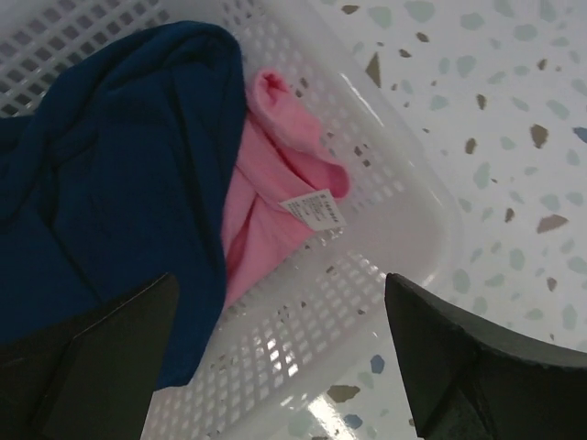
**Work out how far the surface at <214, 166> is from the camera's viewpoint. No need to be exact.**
9 inches

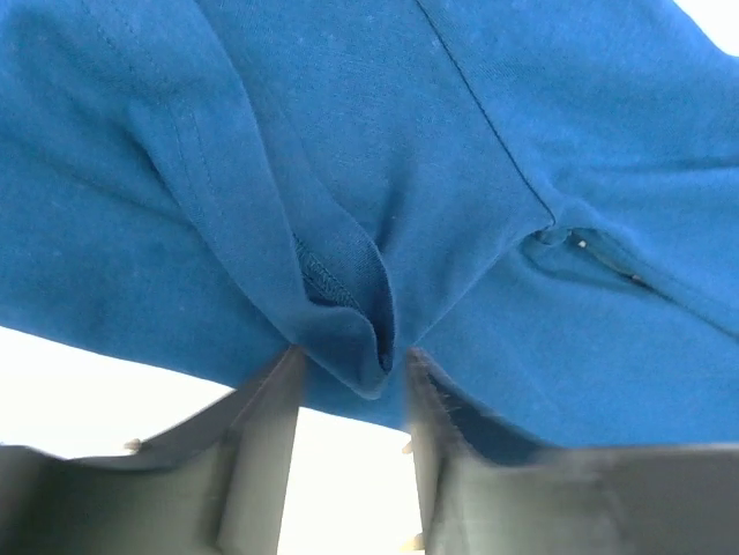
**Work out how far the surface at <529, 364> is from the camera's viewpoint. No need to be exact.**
7 inches

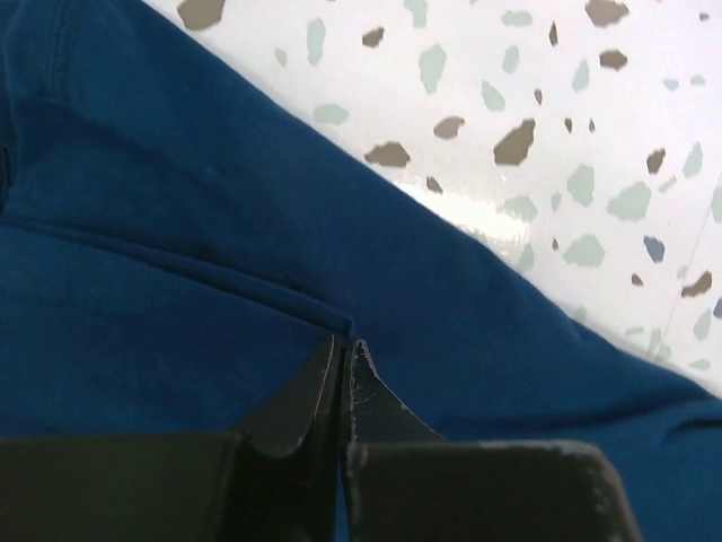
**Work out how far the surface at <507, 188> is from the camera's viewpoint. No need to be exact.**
8 inches

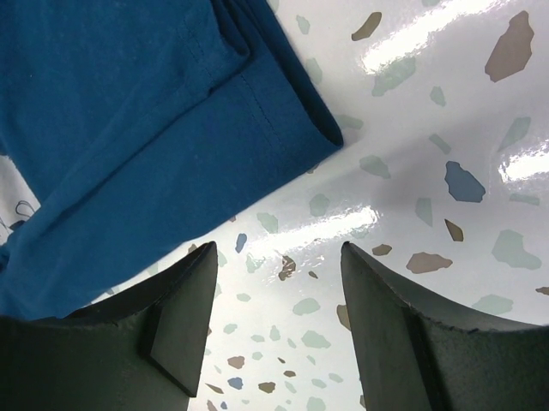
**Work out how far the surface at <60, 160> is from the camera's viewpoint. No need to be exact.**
10 inches

